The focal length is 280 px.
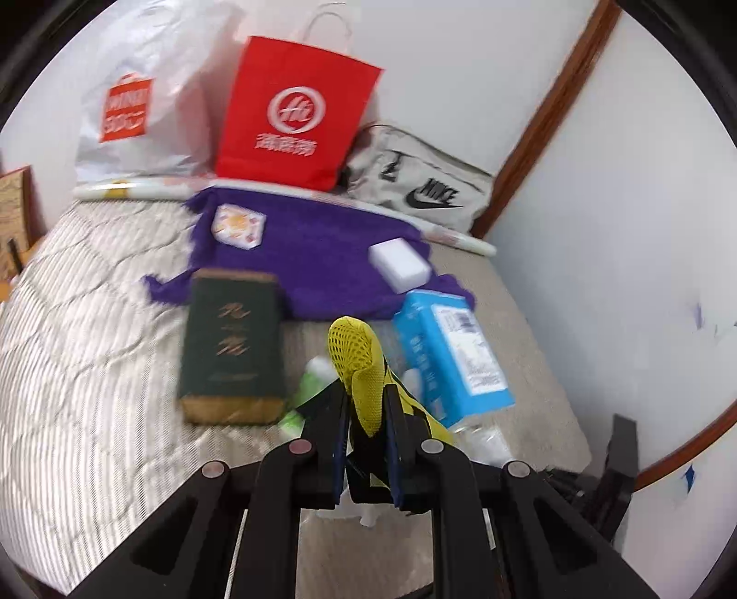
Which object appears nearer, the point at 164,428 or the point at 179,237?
the point at 164,428

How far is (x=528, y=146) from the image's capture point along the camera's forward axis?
0.58m

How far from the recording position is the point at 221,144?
0.36 meters

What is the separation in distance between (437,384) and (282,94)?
464 mm

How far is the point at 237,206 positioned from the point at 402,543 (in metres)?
0.45

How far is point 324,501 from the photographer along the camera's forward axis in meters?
0.06

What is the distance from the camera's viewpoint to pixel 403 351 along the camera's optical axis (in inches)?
13.27

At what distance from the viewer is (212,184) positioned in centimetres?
34.1

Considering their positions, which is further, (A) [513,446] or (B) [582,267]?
(B) [582,267]

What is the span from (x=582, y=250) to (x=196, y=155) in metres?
0.84

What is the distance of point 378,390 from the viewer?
0.10 metres

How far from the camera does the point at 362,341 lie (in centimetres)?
9.8

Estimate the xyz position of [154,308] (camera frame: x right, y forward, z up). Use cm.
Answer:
(-21.7, 23.4, 1.2)

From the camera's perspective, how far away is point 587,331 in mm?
529

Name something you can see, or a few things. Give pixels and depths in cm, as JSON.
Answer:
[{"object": "white packet", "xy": [316, 376], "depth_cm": 23.1}]

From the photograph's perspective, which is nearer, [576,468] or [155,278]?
[155,278]

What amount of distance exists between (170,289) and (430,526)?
0.33 metres

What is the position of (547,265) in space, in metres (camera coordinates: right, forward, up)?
(0.481, 0.621, 0.144)
